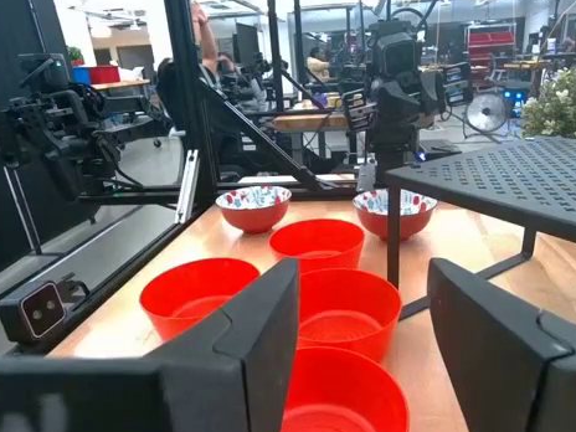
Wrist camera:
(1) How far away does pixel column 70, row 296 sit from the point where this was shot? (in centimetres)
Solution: About 48.4 cm.
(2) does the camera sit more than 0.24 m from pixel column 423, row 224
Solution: yep
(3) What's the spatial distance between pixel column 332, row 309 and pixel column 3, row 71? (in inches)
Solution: It comes to 117.4 in.
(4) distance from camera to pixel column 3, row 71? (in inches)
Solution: About 102.6 in.
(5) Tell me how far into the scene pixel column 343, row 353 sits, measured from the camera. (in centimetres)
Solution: That's 30.0 cm.
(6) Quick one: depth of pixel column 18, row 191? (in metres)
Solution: About 2.805 m.
